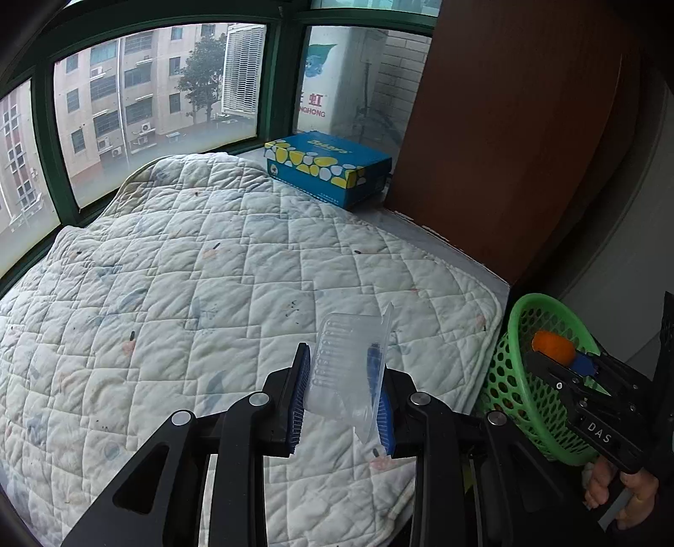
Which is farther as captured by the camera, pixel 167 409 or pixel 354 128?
pixel 354 128

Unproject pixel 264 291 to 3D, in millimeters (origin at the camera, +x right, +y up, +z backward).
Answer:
(-90, -7, -317)

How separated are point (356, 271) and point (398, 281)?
6.1 centimetres

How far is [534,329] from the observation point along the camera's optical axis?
0.354 m

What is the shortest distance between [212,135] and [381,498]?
2.708ft

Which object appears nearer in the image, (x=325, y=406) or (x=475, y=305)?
(x=325, y=406)

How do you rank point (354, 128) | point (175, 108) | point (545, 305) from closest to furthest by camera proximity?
point (545, 305), point (175, 108), point (354, 128)

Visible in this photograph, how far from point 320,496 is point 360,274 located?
0.280 meters

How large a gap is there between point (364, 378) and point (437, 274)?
32.0 centimetres

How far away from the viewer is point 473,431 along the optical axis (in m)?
0.064

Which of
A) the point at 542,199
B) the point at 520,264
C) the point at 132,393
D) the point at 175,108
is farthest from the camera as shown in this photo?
the point at 175,108

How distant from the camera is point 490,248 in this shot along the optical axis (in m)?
0.402

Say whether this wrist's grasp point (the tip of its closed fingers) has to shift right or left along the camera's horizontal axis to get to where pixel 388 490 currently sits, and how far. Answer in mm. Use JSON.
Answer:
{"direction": "right", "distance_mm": 48}

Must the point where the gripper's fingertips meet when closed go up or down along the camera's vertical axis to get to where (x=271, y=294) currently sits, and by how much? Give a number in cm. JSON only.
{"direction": "up", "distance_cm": 2.4}

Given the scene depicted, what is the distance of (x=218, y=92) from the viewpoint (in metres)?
0.489

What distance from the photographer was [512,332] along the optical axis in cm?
25.5

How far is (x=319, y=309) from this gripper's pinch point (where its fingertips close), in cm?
18.2

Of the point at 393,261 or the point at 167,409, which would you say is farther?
the point at 393,261

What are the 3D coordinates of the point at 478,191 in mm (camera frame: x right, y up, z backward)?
(235, 157, -364)

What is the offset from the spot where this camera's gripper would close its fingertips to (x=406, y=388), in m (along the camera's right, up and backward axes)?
(0.026, -0.003, 0.042)

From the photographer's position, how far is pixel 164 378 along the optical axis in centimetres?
21.9

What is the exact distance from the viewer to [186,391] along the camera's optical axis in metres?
0.217

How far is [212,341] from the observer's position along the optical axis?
262 mm

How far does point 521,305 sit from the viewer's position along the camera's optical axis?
0.289m

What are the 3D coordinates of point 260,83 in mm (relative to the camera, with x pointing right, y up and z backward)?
(-219, 585, -557)

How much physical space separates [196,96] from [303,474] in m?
0.770

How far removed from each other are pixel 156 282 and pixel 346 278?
270mm
